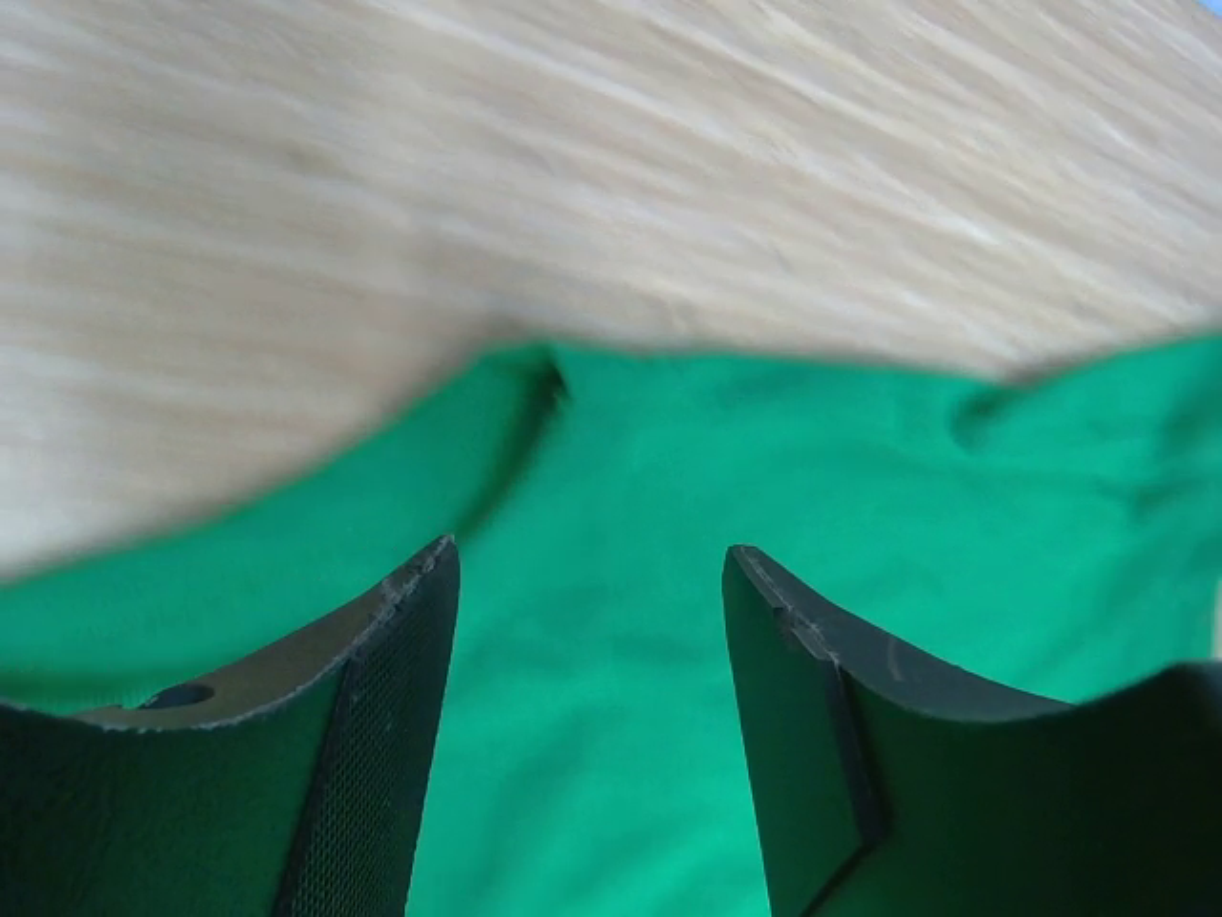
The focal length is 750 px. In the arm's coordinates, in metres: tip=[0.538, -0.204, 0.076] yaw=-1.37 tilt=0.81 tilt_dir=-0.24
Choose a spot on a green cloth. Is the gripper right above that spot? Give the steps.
Green cloth: pixel (1028, 530)
Spot straight below the gripper: (504, 496)
Offset right in the image ≈ 0.212 m
Offset up in the image ≈ -0.031 m
Image right, in the arm's axes = (cos(yaw), sin(yaw)) = (cos(-1.37), sin(-1.37)) = (0.199, -0.980)
Image up, in the arm's axes = (-sin(yaw), cos(yaw)) = (0.980, 0.199)
Move = offset right * image right + offset up * image up = 0.212 * (0.199, -0.980) + (-0.031) * (0.980, 0.199) = (0.012, -0.214) m
New position = tip + move = (0.538, -0.204) + (0.012, -0.214) = (0.550, -0.418) m
Length of the move = sqrt(0.012^2 + (-0.214)^2) = 0.214 m
Lined up (within 0.02 m)? 0.214 >= 0.02, so no
